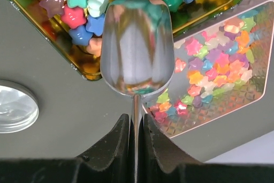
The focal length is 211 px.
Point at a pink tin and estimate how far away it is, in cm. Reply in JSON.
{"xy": [265, 38], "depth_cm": 25.3}
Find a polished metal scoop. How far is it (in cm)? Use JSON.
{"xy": [136, 43], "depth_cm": 12.6}
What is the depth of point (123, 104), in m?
0.325
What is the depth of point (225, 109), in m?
0.334
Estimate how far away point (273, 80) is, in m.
0.385
